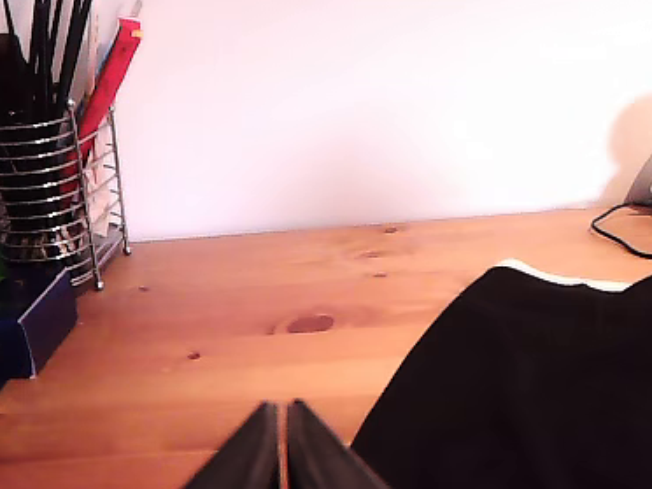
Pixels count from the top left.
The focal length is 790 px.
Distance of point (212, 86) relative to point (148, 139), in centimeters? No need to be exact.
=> roughly 9 cm
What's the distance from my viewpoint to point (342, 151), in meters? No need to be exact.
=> roughly 0.80 m
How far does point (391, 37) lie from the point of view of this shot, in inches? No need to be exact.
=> roughly 30 in
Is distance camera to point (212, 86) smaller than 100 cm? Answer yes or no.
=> yes
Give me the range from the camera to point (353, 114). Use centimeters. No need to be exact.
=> roughly 79 cm
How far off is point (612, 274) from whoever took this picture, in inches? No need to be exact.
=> roughly 27 in
